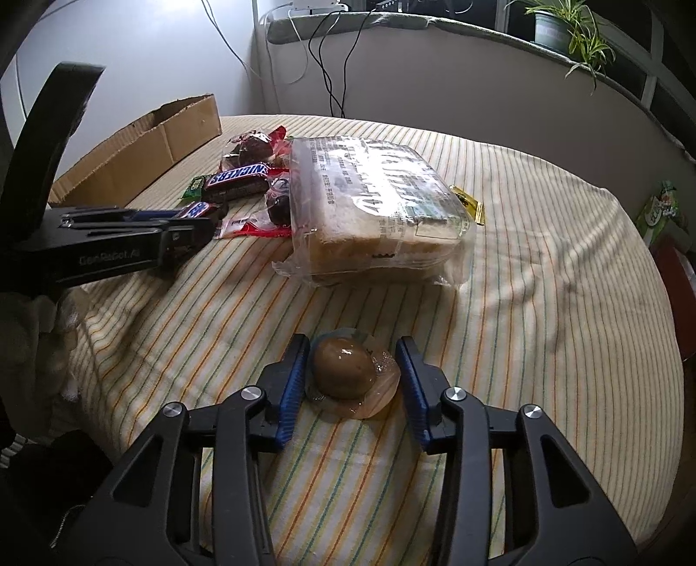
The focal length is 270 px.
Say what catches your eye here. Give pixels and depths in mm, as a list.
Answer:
- packed egg [346, 368]: 103 mm

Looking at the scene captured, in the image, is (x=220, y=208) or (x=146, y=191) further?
(x=146, y=191)

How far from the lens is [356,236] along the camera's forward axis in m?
0.110

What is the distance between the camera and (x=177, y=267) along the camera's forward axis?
0.526 feet

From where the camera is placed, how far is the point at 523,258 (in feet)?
0.527

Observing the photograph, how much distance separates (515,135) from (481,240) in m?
0.524

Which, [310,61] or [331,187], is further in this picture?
[310,61]

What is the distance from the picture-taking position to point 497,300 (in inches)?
5.50

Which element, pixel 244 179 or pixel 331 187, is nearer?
pixel 331 187

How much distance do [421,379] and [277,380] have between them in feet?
0.162

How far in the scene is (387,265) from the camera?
12.0cm

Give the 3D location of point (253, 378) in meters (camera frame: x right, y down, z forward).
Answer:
(-0.046, 0.049, 0.116)

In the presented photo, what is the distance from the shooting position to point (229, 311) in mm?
139

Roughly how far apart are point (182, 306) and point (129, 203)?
0.195 meters

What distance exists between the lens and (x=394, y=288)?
5.79 inches

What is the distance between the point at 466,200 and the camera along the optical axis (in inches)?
7.48

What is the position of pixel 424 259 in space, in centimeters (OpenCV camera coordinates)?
(3.6, -0.7, 12.3)

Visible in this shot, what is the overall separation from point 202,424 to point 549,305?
0.188 metres
